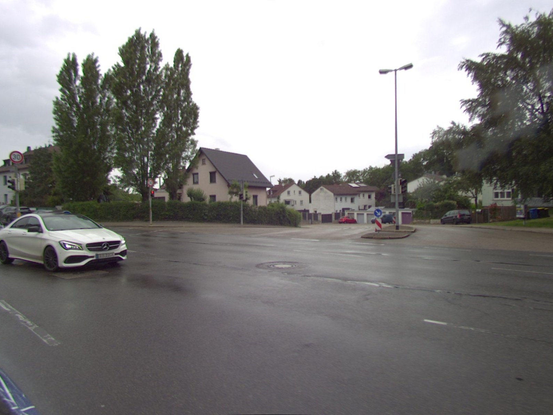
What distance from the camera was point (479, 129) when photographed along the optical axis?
27.8 m

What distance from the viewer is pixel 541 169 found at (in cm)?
2436

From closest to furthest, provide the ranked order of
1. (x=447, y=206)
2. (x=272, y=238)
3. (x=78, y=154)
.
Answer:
(x=272, y=238), (x=78, y=154), (x=447, y=206)

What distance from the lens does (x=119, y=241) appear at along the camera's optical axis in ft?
29.5

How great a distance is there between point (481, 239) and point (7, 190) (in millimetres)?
63848

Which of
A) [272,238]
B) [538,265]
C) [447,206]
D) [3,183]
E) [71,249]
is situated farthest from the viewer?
[3,183]

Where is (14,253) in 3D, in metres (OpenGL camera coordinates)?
(-7.15, -1.21, -9.33)

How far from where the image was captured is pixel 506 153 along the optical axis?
2673 centimetres

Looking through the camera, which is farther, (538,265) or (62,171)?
(62,171)

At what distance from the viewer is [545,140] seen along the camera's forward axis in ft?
80.8

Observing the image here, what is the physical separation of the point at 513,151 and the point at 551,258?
22.5 m

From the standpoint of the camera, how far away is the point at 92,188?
110 feet

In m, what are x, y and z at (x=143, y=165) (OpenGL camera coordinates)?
(-11.70, 3.62, -30.14)

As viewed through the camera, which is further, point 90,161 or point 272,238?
point 90,161

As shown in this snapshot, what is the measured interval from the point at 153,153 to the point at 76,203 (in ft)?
27.8

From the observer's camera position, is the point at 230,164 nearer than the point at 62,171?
No

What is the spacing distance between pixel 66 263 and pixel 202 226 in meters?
20.5

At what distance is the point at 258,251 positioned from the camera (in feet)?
39.9

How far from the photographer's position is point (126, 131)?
3054 cm

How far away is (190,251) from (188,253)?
1.90 feet

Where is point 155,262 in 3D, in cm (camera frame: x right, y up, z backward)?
(-356, -155, -1006)

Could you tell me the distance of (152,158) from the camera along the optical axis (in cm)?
3033

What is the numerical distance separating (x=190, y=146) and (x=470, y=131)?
23505mm
